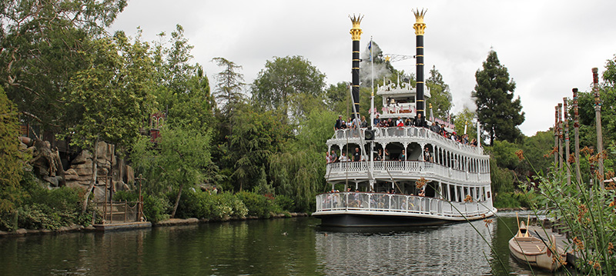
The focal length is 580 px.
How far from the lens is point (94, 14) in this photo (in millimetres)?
32438

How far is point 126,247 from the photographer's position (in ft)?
66.2

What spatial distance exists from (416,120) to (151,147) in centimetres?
1955

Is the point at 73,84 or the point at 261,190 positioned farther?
the point at 261,190

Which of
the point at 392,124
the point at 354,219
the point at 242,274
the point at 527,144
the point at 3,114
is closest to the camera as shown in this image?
the point at 242,274

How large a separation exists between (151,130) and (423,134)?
23097 millimetres

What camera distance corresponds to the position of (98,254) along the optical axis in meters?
17.8

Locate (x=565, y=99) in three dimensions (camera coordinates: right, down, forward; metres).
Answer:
(9.17, -1.37, 20.53)

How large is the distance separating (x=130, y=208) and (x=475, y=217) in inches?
853

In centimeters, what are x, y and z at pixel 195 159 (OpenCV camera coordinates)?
(-651, 125, 3350)

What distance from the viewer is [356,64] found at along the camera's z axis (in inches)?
1628

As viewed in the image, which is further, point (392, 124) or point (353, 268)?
point (392, 124)

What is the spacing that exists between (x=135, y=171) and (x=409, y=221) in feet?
69.2

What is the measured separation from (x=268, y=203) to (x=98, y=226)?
1516 centimetres

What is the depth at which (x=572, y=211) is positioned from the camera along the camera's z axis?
737 centimetres

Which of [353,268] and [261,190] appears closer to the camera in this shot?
[353,268]

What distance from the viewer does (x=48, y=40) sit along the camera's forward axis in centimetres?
2991

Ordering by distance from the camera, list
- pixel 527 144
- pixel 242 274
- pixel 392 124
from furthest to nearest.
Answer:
pixel 527 144 → pixel 392 124 → pixel 242 274

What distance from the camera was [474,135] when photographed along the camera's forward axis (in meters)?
68.4

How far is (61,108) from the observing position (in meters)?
29.2

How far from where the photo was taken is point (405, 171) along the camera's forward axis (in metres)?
29.9

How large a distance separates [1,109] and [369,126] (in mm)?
18277

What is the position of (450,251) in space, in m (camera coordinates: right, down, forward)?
(4.84, 3.83, 19.53)
